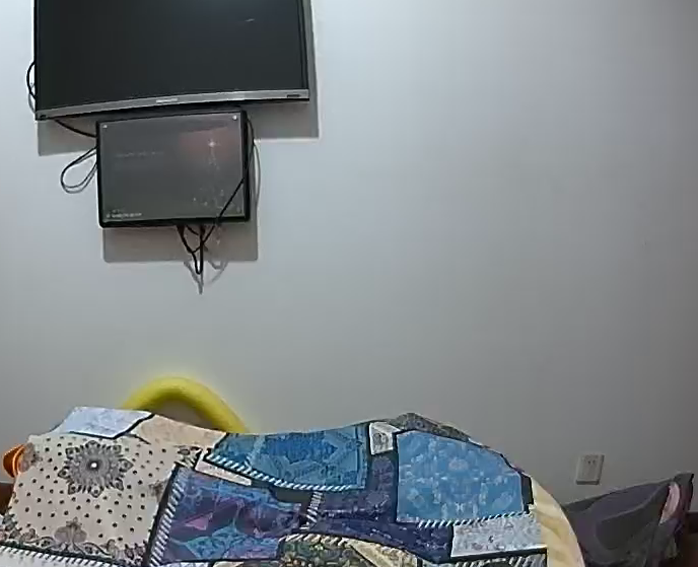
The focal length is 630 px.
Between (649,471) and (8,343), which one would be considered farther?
(649,471)

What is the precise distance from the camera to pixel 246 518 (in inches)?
32.33

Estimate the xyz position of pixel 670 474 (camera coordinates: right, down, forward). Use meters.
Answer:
(1.109, 0.561, 1.838)

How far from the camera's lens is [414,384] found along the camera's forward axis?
1726 mm

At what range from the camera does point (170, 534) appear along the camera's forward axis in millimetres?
763

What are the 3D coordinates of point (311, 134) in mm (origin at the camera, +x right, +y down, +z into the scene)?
(-85, -397, 1643)

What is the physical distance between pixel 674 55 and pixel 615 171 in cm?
48.6

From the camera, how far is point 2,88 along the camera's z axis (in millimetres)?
1549

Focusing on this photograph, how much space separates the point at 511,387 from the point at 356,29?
1.07 meters

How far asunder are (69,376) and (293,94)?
39.21 inches

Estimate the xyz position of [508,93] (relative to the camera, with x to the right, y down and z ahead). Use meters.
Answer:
(0.467, -0.537, 1.683)

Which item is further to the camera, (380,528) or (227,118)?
(227,118)

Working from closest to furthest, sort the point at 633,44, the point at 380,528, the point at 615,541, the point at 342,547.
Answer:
the point at 342,547, the point at 380,528, the point at 615,541, the point at 633,44

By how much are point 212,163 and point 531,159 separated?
2.854 feet

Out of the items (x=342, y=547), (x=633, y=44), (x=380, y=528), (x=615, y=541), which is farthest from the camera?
(x=633, y=44)

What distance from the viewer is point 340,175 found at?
5.442 feet

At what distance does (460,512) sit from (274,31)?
1.24 m

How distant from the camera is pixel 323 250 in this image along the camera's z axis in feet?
5.48

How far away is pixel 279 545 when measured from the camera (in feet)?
2.21

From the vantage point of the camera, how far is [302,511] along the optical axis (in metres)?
0.85

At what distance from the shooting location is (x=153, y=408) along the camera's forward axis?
162.9 cm

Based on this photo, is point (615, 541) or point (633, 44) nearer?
point (615, 541)

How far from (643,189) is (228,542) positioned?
156.8 centimetres
